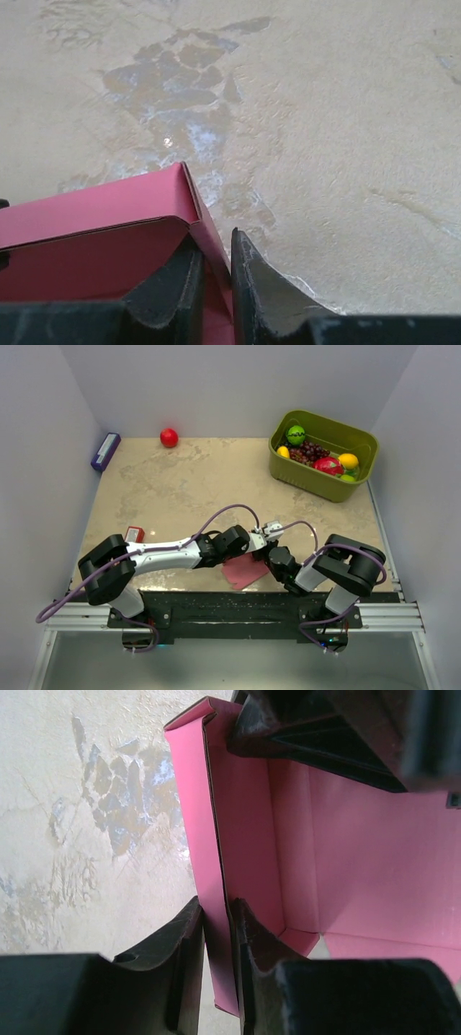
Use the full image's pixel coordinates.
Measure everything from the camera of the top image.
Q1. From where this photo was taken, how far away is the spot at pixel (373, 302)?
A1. 16.3 centimeters

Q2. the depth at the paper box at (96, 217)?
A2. 11.1 centimeters

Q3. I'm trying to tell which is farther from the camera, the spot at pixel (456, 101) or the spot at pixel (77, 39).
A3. the spot at pixel (77, 39)

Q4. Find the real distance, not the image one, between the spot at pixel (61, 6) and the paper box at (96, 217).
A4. 26.1 centimeters

